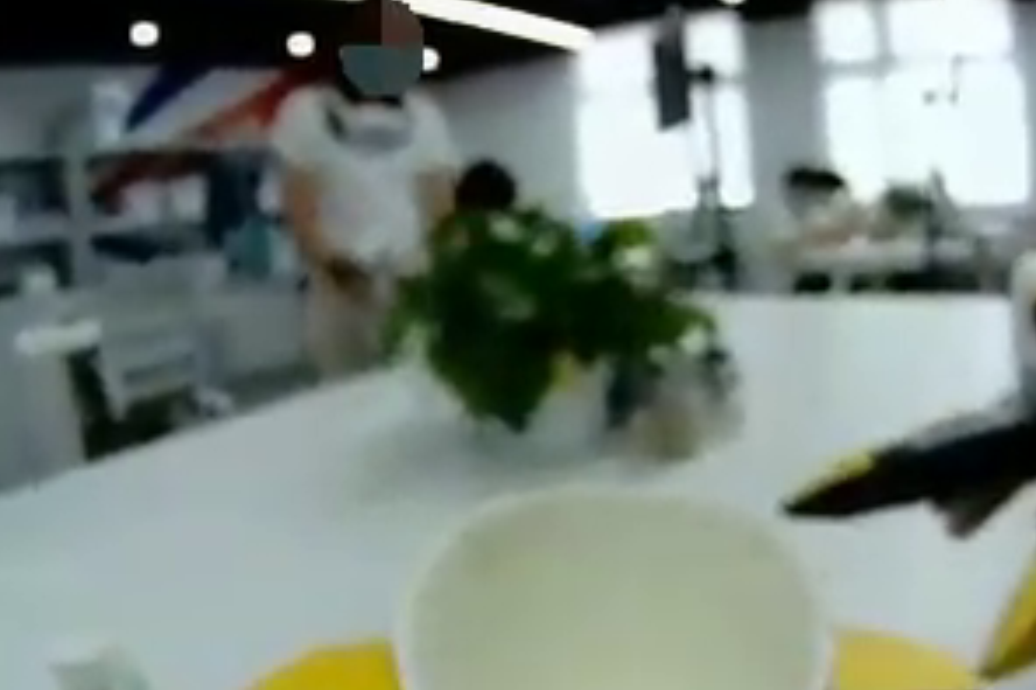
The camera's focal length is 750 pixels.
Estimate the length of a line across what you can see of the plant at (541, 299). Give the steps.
Physical span ≈ 30.2 cm
Edges: (427, 362), (651, 239)
Span in pixels = √((651 - 427)² + (362 - 239)²) = 256 px
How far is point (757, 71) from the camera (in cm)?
562.0
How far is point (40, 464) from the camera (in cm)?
89.1
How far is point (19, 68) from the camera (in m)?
3.863
